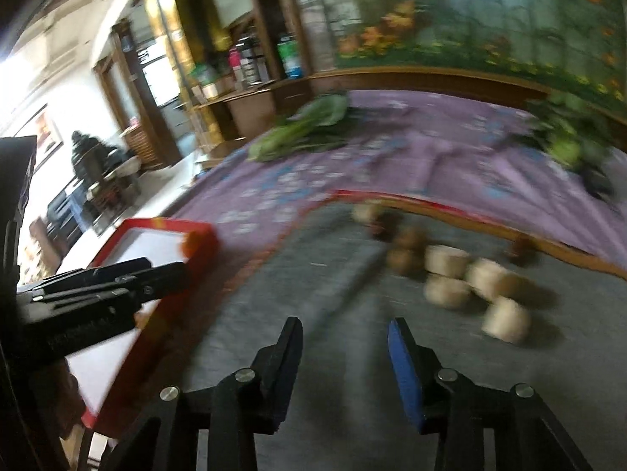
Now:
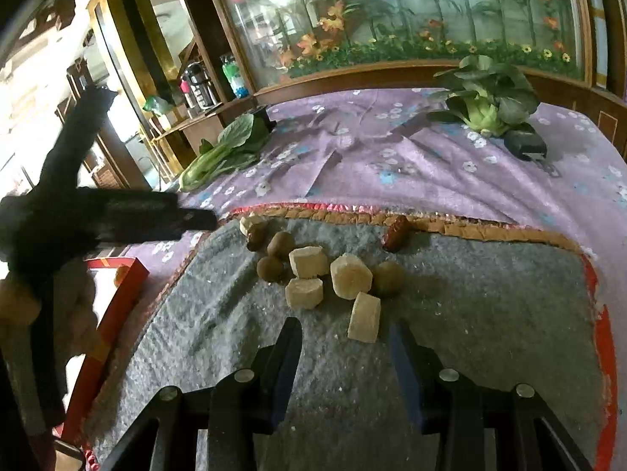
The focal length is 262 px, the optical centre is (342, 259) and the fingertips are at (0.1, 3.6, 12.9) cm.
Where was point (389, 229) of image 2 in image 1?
[513, 242]
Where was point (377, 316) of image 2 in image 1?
[526, 320]
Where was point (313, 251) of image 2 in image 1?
[459, 252]
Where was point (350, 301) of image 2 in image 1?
[488, 304]
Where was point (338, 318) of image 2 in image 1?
[471, 317]
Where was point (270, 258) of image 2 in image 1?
[406, 251]
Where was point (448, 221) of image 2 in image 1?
[555, 245]
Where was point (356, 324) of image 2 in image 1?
[507, 327]
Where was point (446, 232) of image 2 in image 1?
[554, 254]
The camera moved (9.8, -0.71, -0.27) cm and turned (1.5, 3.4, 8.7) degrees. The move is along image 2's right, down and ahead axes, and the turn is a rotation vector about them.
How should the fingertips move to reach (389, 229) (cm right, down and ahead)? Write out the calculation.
Match in image 1: (513, 242)
Lens distortion: too large to triangulate
Depth: about 20.6 cm
Right of the camera = (x - centre x) * depth / focal length = (389 - 342) * 20.6 / 262 = 3.7 cm
Down from the camera = (y - centre y) * depth / focal length = (229 - 259) * 20.6 / 262 = -2.4 cm
From the fingertips = (right, down, depth) - fingertips = (3.7, -2.4, 20.6) - (0.1, 3.6, 12.9) = (3.6, -6.0, 7.7) cm
Between the fingers? no
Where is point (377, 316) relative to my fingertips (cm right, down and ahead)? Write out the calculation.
Match in image 1: (526, 320)
Lens distortion: too large to triangulate
Depth: about 15.0 cm
Right of the camera = (x - centre x) * depth / focal length = (377 - 342) * 15.0 / 262 = 2.0 cm
Down from the camera = (y - centre y) * depth / focal length = (316 - 259) * 15.0 / 262 = 3.3 cm
From the fingertips = (right, down, depth) - fingertips = (2.0, 3.3, 15.0) - (0.1, 3.6, 12.9) = (1.9, -0.3, 2.1) cm
Between the fingers? no
